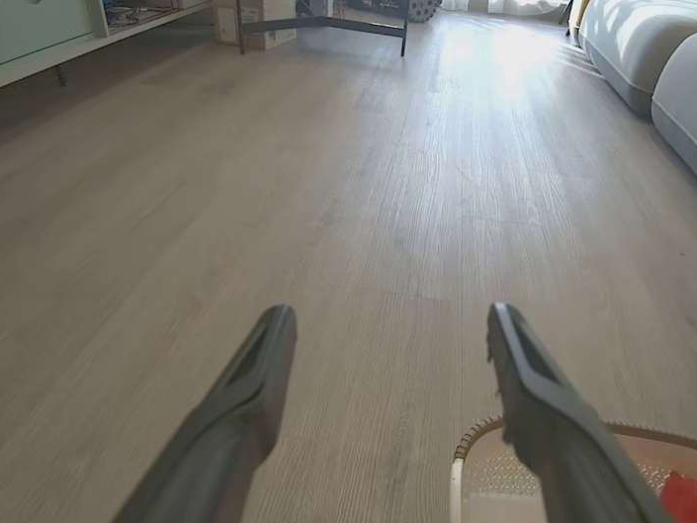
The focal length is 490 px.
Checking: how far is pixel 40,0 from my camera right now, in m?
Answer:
I'd estimate 1.316 m.
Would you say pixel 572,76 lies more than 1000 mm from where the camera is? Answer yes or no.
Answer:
yes
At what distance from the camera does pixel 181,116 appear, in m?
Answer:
I'd estimate 1.535 m.
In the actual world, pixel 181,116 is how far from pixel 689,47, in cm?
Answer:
About 157.3 cm apart.
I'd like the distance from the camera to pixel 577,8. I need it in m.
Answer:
Pixel 577,8 sits about 2.621 m away.
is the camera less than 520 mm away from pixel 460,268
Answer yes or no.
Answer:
no
